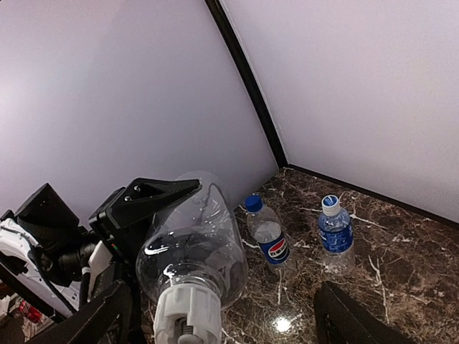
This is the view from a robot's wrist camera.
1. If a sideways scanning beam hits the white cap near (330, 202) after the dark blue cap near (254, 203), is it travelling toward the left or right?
right
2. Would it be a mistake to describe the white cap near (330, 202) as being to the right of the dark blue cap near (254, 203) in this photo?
no
